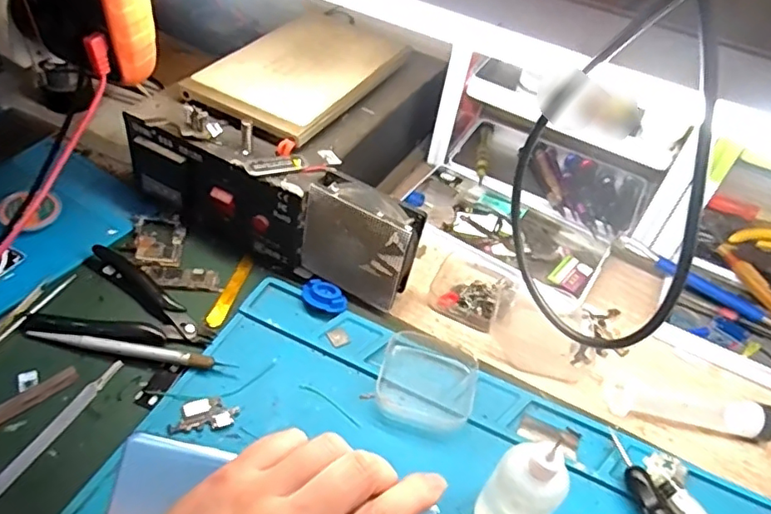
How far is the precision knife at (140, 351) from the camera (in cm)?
39.2
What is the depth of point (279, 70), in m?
0.492
